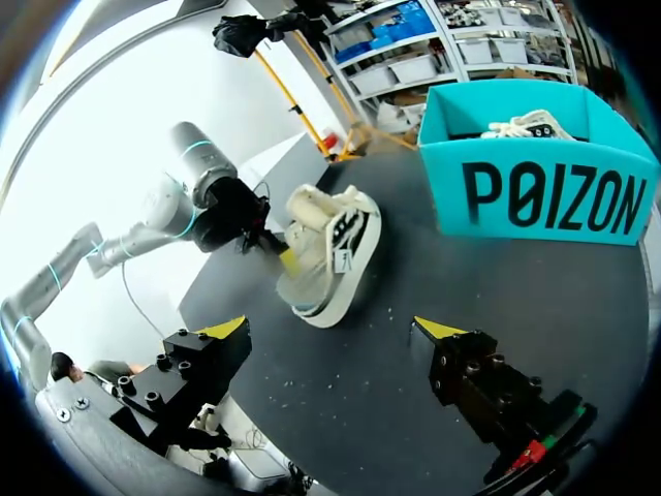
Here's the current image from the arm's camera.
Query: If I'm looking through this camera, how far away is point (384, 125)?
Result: 220.8 cm
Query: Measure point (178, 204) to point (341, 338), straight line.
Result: 35.0 cm
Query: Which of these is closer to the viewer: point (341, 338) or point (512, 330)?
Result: Point (512, 330)
